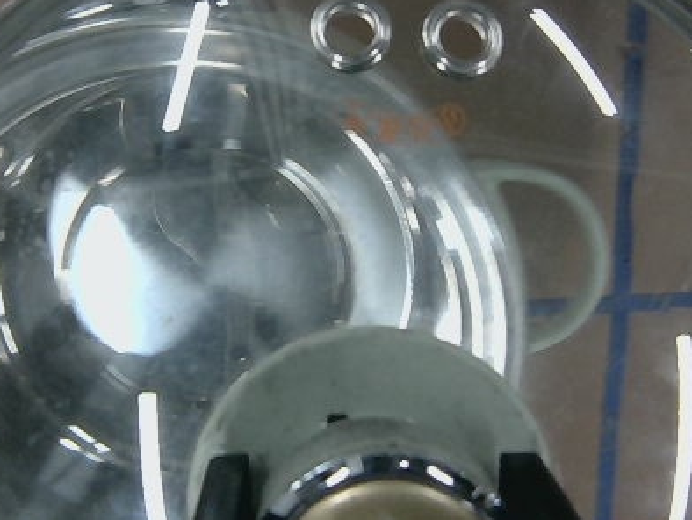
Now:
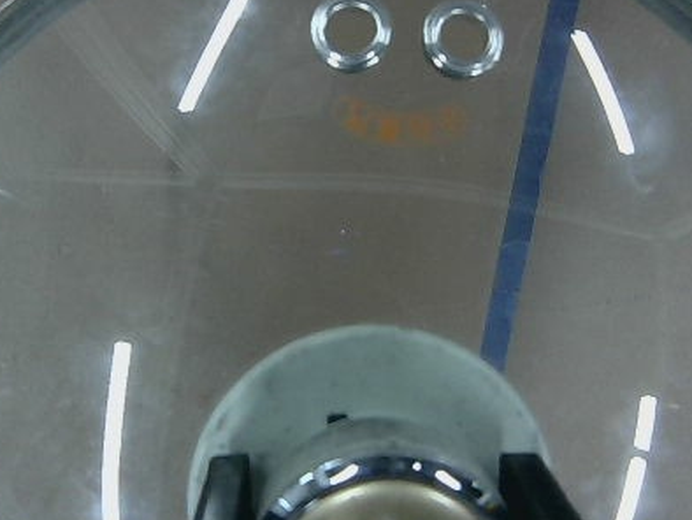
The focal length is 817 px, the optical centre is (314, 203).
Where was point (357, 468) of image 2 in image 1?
moved
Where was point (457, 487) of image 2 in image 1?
moved
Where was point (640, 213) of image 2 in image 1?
out of view
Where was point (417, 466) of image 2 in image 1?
moved
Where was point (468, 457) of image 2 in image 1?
moved
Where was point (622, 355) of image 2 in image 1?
out of view
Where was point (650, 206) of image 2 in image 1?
out of view
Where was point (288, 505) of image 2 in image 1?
moved
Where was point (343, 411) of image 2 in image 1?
moved
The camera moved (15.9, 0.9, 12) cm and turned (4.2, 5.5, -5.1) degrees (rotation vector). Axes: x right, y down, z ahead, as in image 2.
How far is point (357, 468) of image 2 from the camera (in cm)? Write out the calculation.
Match in image 1: it moved, so can't triangulate
Estimated depth ≈ 13.2 cm
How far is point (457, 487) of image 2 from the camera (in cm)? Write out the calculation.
Match in image 1: it moved, so can't triangulate
Estimated depth ≈ 13.3 cm
